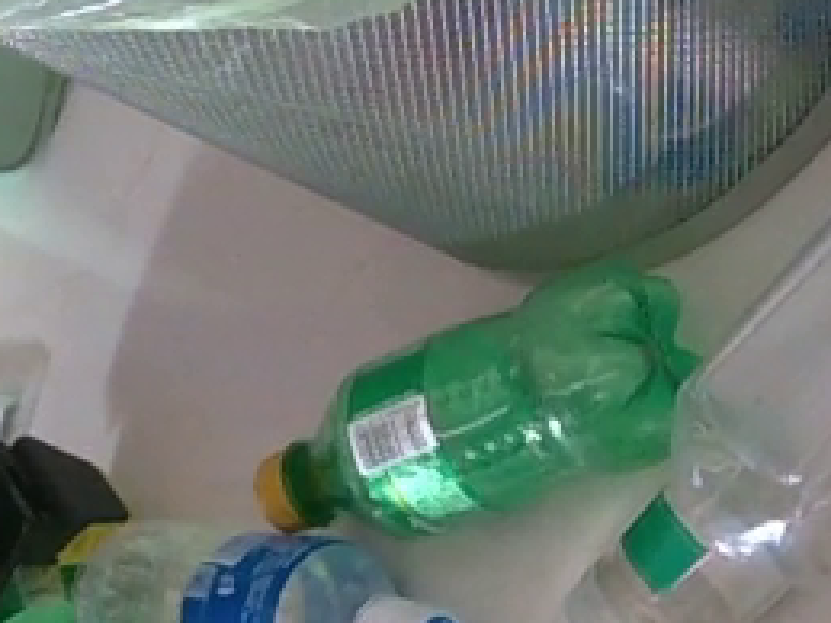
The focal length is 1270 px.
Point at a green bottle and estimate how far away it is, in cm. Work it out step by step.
Location: (550, 390)
Opposite edges: (446, 330), (504, 510)
Size in pixels = √((504 − 446)² + (510 − 330)²) = 189 px
Physical size ≈ 5.8 cm
Distance = focal length × physical size ÷ size in pixels = 1270 × 5.8 ÷ 189 = 39.0 cm
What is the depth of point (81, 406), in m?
0.630
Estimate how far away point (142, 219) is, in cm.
64.1
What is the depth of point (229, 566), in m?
0.421
